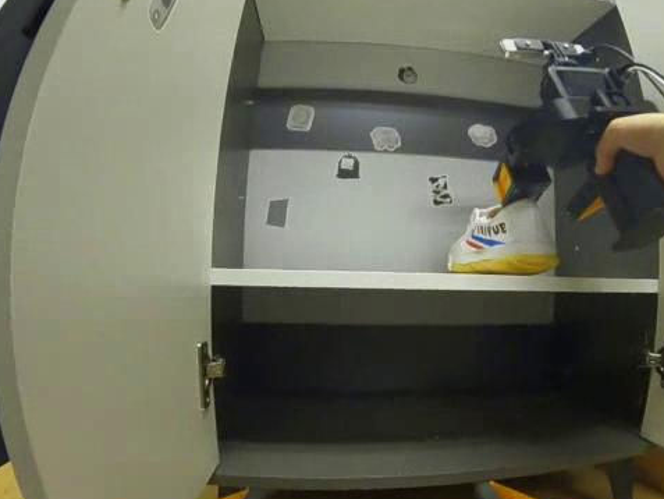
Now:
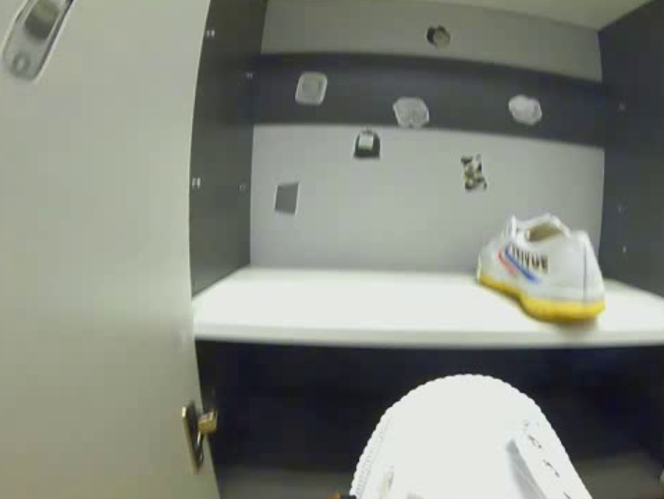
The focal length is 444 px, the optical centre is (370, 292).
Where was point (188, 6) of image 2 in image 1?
[230, 20]
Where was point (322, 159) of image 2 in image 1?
[309, 179]
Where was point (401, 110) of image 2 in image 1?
[377, 137]
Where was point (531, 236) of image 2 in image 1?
[491, 214]
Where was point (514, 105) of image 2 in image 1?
[472, 131]
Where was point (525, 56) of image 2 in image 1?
[481, 91]
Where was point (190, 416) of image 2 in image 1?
[202, 354]
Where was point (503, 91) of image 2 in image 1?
[463, 120]
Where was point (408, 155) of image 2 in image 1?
[383, 175]
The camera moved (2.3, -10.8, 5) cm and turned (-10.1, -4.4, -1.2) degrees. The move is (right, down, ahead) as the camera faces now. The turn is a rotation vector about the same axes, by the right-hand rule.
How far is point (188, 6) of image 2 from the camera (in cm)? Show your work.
Match in image 1: (230, 20)
Lens distortion: too large to triangulate
Depth ≈ 22.2 cm
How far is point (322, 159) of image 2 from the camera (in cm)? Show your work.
Match in image 1: (309, 179)
Lens distortion: too large to triangulate
Depth ≈ 53.9 cm
